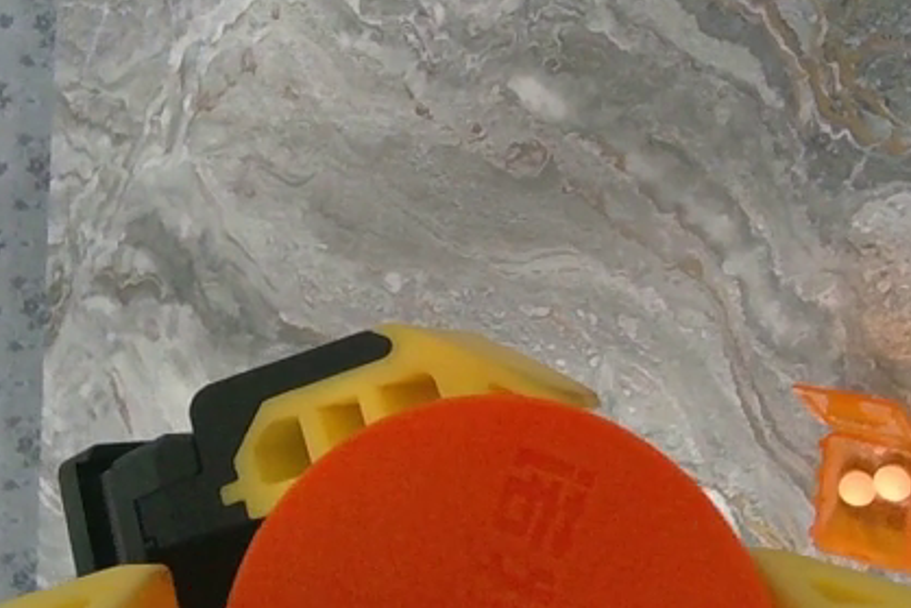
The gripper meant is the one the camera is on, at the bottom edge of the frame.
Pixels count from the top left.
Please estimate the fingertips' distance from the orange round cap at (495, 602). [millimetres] 22
